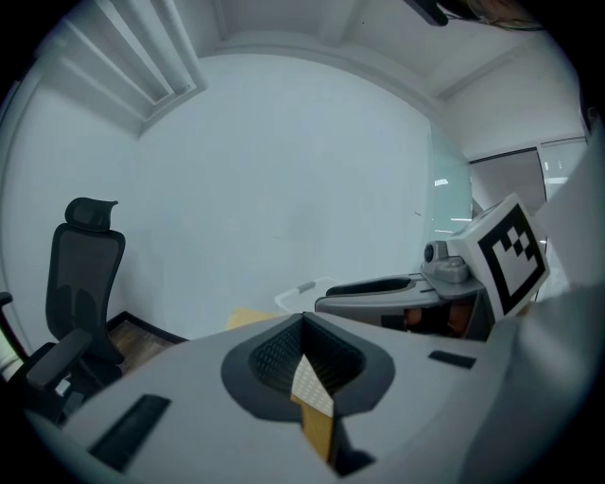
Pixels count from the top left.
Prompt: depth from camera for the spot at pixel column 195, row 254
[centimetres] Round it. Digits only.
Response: 79

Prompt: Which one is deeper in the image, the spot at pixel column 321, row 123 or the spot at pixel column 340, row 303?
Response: spot at pixel column 321, row 123

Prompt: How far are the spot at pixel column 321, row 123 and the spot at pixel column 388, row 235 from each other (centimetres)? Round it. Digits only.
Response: 92

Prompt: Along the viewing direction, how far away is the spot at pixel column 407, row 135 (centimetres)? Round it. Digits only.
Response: 90

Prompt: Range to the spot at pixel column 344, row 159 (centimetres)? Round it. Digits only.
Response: 86

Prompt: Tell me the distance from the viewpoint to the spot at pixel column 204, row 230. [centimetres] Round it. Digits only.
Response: 79

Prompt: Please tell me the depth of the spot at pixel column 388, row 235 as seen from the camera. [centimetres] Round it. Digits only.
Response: 95

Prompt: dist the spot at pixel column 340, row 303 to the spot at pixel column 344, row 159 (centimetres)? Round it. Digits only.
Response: 99

